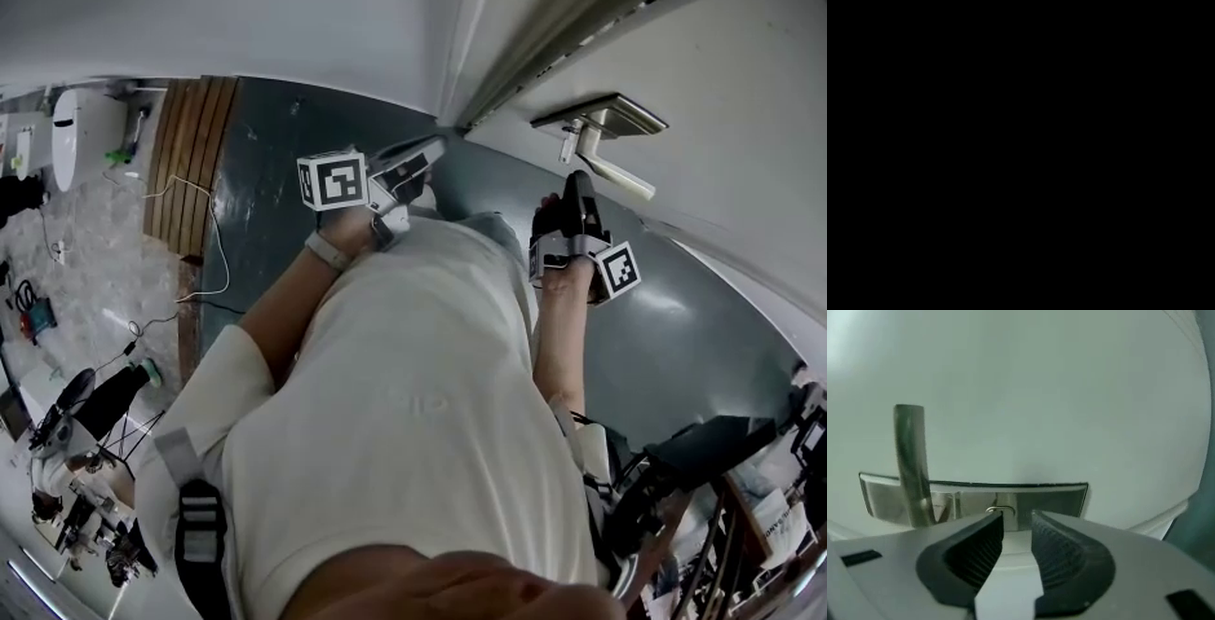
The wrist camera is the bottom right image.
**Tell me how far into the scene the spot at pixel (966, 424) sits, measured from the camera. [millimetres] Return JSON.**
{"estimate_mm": 173}

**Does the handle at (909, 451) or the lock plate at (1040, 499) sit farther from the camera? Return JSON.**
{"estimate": "lock plate"}

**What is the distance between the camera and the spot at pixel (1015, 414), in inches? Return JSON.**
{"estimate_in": 7.2}

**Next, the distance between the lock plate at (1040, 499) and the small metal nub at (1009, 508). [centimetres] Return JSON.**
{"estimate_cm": 5.0}

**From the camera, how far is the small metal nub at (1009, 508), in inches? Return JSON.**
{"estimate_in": 8.2}

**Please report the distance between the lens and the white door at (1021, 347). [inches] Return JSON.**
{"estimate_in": 6.1}

